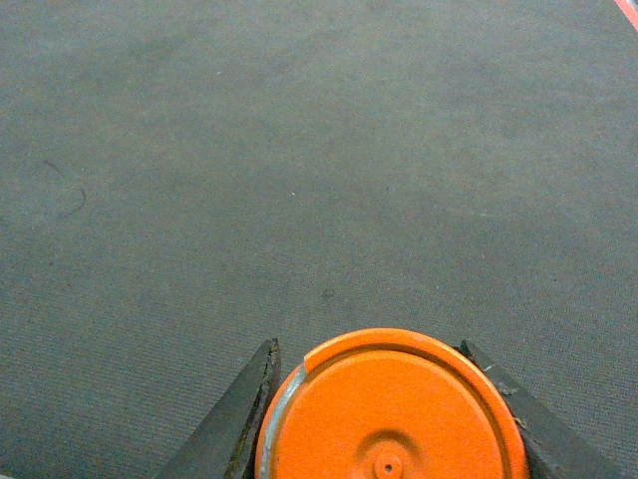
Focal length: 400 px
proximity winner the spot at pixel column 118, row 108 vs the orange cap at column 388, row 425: orange cap at column 388, row 425
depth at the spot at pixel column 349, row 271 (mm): 312
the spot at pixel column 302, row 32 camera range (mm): 641
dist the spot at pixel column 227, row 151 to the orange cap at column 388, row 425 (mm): 388
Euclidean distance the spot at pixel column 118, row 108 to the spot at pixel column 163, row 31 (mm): 241
